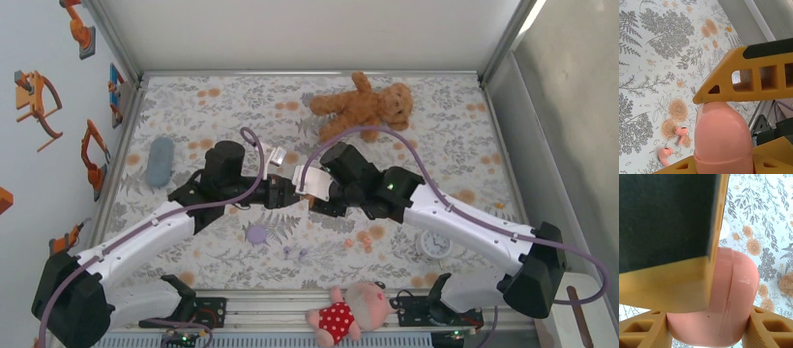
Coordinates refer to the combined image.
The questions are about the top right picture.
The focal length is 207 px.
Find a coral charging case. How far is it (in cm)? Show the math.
Location: (722, 147)
Endpoints: (695, 160), (752, 157)
Span in the image = √((752 − 695)² + (160 − 157)²) = 57 px
Actual span ≈ 2.1 cm
Distance = focal length × actual span / span in the image = 207 × 2.1 / 57 = 7.6 cm
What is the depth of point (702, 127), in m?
0.073
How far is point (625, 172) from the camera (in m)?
0.257
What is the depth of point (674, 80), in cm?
37.6
